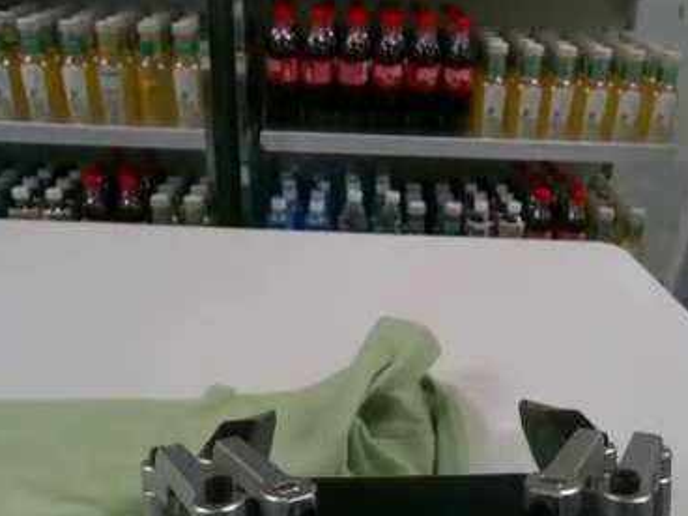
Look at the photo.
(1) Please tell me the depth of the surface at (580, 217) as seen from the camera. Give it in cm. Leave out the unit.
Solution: 135.1
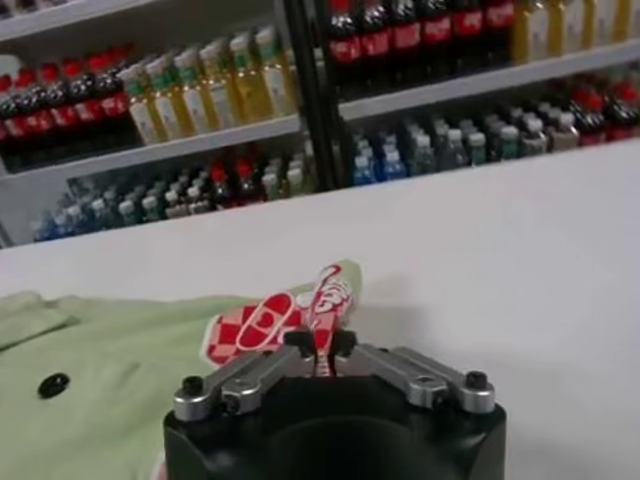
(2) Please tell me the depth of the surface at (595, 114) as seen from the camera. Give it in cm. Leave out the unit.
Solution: 107.6
